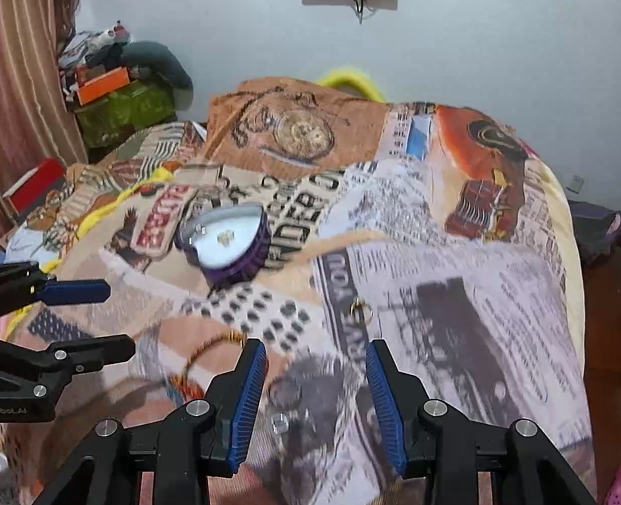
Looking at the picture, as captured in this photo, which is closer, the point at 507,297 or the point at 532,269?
the point at 507,297

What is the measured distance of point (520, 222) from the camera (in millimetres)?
418

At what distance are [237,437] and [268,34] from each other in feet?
5.211

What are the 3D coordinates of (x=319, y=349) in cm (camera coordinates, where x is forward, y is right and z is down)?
(21.6, 0.6, 6.9)

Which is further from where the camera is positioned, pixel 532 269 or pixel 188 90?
pixel 188 90

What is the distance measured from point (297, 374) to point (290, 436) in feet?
0.148

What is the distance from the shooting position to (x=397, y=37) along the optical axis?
3.467 feet

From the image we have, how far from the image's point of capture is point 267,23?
1173mm

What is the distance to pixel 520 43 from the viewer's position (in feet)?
2.768

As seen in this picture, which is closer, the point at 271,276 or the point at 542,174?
the point at 271,276

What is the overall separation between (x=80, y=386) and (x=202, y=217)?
0.225m

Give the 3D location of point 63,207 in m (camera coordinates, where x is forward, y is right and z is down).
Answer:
(0.731, -0.758, -0.153)

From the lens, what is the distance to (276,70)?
4.393ft

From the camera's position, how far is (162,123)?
1588mm

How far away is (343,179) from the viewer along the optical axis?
1.410 ft

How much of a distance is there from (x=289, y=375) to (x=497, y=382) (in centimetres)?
15.9

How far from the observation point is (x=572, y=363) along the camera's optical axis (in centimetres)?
19.3

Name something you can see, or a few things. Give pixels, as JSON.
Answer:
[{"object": "small gold ring", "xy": [365, 309]}]
